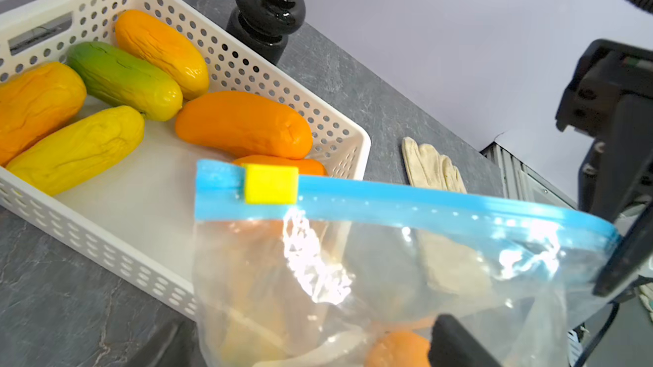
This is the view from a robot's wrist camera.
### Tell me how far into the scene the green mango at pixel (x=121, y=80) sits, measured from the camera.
It's 12.9 in away.

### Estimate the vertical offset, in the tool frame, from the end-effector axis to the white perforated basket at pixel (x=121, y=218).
The gripper should go 4.1 in down.

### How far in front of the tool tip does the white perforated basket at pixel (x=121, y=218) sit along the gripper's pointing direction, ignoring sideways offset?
The white perforated basket is 7.2 in ahead.

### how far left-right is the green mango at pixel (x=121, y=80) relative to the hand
Roughly 7.1 in to the left.

